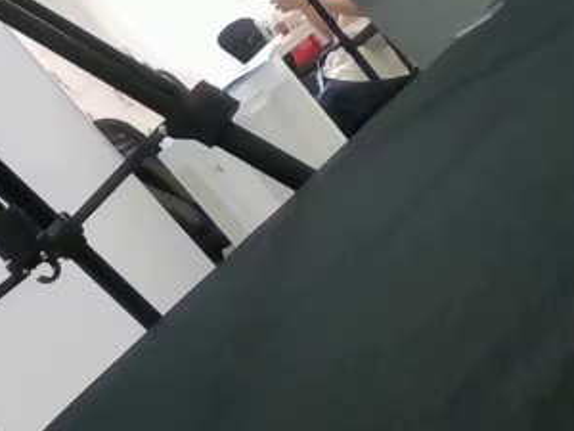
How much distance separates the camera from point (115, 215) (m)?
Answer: About 2.626 meters.
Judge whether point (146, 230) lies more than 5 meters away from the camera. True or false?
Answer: False.
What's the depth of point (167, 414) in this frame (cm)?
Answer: About 43.8 centimeters.
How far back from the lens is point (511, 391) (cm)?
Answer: About 22.8 centimeters.
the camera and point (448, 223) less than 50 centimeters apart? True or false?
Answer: True.
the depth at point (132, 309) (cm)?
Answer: About 108.4 centimeters.
